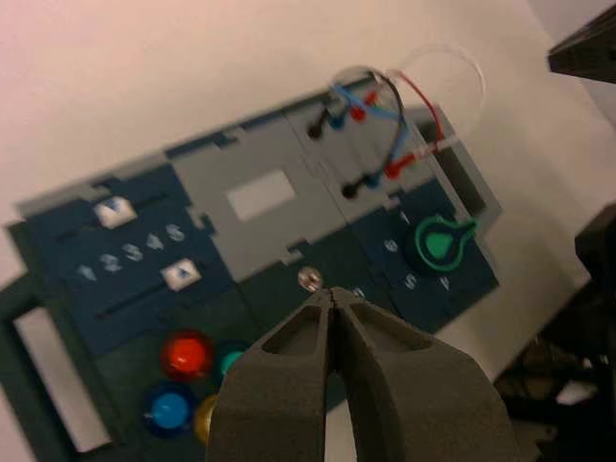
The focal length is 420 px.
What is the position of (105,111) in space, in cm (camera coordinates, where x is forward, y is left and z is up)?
(37.9, 18.6, 11.0)

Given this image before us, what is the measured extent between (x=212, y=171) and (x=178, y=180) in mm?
25

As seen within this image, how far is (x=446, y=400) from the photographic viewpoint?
0.236 feet

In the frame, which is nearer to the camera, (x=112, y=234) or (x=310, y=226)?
(x=112, y=234)

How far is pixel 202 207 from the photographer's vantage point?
0.299m

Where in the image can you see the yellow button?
[205,420]

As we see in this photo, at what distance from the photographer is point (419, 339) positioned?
0.096 meters

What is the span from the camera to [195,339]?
269mm

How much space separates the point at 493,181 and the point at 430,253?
237mm

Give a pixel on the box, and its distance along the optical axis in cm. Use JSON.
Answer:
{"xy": [142, 337], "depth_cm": 26.5}

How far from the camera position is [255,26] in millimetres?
455

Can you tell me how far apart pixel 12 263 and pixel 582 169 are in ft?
2.152

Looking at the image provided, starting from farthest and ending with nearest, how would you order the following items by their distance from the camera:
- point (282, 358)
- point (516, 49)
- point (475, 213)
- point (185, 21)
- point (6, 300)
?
point (516, 49) > point (185, 21) > point (475, 213) > point (6, 300) > point (282, 358)

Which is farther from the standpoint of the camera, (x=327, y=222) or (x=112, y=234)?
(x=327, y=222)

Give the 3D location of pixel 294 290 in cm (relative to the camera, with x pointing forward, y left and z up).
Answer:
(30.4, 1.0, -4.3)

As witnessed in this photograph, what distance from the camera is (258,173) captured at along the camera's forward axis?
31.9 cm

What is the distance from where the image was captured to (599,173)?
568 mm

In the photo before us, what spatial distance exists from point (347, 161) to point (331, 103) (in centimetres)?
5.4

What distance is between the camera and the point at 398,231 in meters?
0.343
